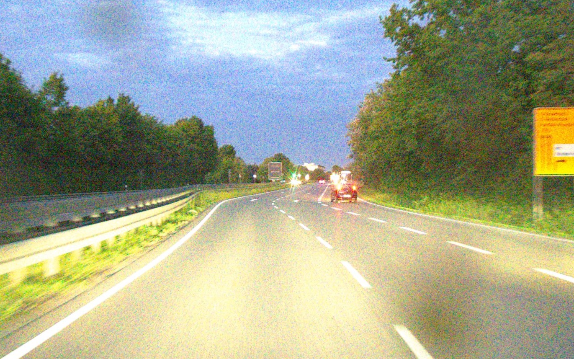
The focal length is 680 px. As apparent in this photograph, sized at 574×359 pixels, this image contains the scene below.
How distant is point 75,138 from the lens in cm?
5907

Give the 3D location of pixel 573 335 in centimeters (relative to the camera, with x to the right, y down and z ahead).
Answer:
(303, 158, 730)

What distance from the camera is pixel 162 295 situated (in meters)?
8.97

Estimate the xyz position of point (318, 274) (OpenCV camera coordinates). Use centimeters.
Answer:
(54, 156, 1166)

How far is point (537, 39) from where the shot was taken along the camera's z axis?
39586mm

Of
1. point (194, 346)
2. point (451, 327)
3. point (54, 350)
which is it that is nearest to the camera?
point (54, 350)

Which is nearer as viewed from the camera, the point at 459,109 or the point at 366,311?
the point at 366,311

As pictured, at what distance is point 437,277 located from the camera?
11.7 meters

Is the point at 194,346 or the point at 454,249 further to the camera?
the point at 454,249

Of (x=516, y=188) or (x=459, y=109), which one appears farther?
(x=459, y=109)

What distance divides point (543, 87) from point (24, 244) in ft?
116

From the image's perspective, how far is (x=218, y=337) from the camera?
22.2ft

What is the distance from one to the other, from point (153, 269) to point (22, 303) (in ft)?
11.4

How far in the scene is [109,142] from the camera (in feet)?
228

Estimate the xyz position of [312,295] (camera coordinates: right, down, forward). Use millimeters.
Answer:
(344, 1542, 9418)

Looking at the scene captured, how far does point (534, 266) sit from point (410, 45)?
39.5 m

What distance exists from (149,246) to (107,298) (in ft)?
22.3

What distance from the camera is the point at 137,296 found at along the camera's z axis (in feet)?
29.2

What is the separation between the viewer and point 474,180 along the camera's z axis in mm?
42983

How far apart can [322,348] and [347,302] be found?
8.58 feet

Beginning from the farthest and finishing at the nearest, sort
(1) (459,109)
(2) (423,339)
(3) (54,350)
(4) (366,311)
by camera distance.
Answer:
1. (1) (459,109)
2. (4) (366,311)
3. (2) (423,339)
4. (3) (54,350)

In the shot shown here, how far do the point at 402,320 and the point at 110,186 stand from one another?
66532 millimetres

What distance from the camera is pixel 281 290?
9.76 meters
